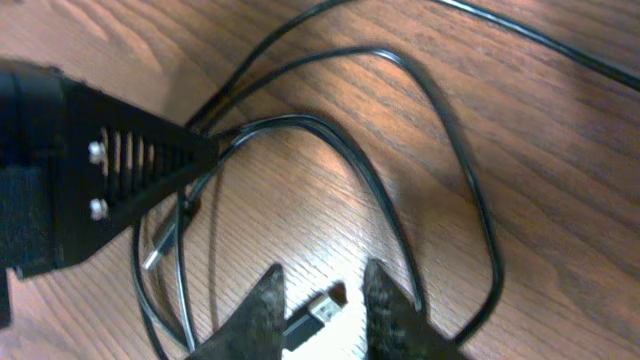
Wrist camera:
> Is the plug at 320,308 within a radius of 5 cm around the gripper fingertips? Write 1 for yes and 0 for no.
0
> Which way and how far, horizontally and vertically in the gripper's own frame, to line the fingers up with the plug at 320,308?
0.2 cm right, then 5.2 cm down
